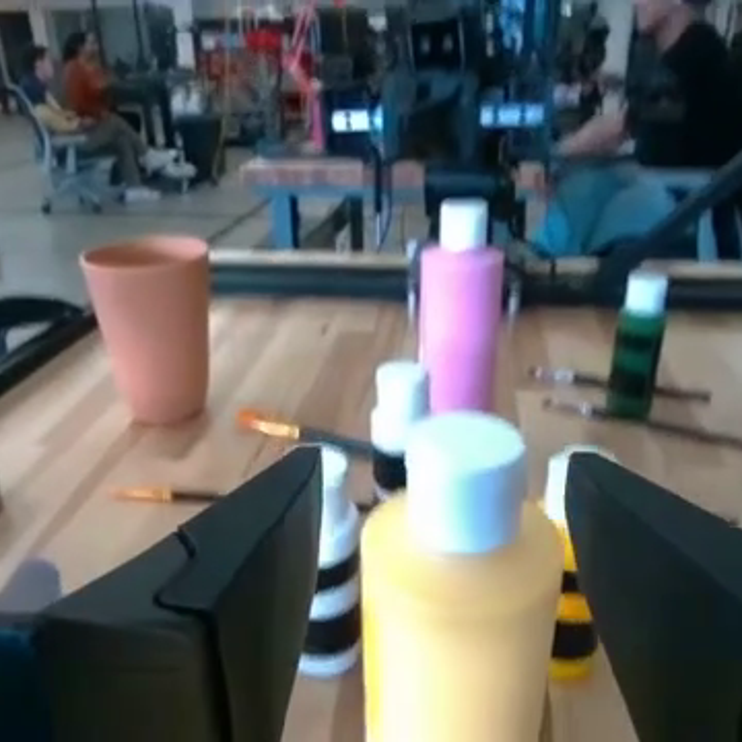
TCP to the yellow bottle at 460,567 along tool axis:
3 centimetres
